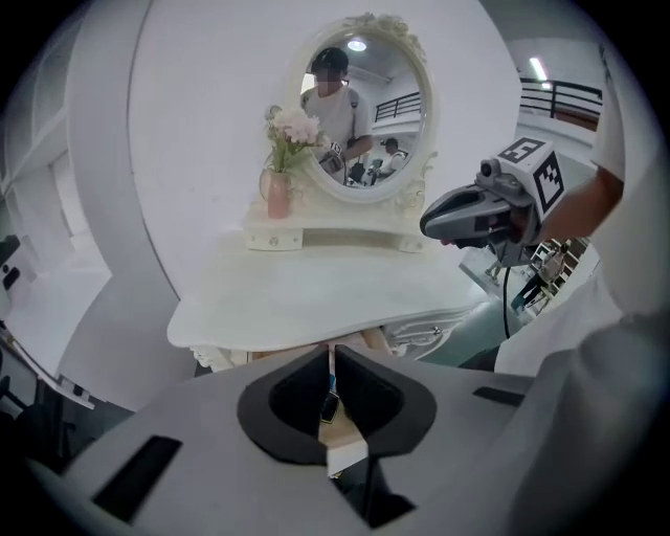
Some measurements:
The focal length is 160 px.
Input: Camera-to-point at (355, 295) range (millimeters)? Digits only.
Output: 382
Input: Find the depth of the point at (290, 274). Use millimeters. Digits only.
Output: 399
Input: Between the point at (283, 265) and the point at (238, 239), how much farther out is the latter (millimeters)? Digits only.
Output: 63
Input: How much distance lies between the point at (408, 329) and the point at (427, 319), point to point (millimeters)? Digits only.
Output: 59
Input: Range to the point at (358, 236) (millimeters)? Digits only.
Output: 629
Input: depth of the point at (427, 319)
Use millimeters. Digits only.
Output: 393
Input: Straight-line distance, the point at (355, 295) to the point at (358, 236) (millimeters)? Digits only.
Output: 320
